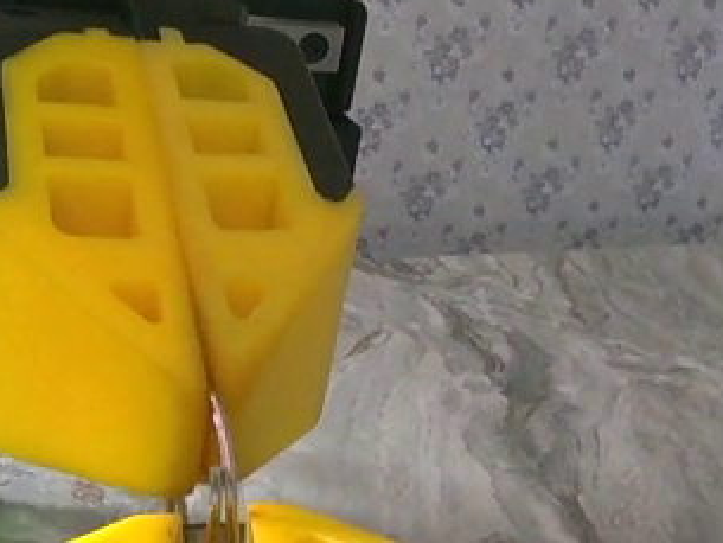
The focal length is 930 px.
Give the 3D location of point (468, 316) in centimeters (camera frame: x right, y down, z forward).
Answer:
(7.8, 3.3, 73.2)

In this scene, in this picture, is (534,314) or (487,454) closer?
(487,454)

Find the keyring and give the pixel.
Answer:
(219, 492)

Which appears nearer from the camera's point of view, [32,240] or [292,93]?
[32,240]

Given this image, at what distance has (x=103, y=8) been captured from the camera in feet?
0.476

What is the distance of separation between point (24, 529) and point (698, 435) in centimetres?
42.7

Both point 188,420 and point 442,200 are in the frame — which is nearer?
point 188,420

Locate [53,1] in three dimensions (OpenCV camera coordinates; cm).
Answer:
(-4.9, -4.4, 14.1)

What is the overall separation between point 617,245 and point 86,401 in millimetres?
892

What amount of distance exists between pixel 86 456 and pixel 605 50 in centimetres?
79.1

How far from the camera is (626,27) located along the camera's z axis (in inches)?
32.26

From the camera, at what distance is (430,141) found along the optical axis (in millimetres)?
815

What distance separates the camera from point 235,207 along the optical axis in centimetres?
11.5

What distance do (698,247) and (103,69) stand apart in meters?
0.834

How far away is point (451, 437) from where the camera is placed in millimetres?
608

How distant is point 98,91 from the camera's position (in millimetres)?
121

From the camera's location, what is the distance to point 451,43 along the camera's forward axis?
77.3 centimetres

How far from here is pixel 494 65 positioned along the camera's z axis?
796 mm
